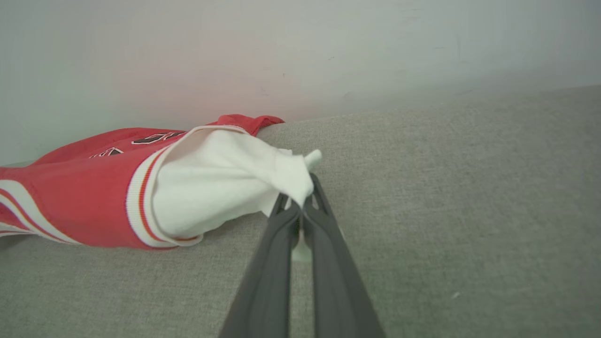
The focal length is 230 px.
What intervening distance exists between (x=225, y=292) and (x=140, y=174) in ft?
0.27

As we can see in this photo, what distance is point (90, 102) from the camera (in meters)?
0.37

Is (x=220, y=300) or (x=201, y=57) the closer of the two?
(x=220, y=300)

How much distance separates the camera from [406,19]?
273 mm

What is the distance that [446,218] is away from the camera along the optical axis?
13.6cm

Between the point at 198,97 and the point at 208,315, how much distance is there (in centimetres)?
32.8

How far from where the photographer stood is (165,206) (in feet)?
0.40

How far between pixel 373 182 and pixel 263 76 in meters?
0.25

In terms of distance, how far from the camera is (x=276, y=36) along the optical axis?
0.958ft

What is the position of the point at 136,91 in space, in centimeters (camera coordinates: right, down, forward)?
(-26.0, -11.9, 35.8)

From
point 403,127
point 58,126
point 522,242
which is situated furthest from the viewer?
point 58,126

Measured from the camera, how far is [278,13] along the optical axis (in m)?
0.27

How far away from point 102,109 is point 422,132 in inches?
19.23

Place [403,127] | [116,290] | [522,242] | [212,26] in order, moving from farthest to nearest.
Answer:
[212,26] → [403,127] → [116,290] → [522,242]

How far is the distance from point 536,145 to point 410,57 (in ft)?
0.67

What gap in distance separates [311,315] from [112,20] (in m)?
0.39

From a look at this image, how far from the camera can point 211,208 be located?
4.71 inches

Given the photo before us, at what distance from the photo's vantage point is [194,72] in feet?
1.09

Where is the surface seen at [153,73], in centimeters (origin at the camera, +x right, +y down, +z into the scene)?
(-21.6, -13.7, 33.3)

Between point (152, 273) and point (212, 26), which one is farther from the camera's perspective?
point (212, 26)

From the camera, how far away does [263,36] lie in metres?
0.29

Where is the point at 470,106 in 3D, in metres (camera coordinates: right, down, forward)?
(0.148, -0.052, 0.194)

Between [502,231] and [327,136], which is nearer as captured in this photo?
[502,231]
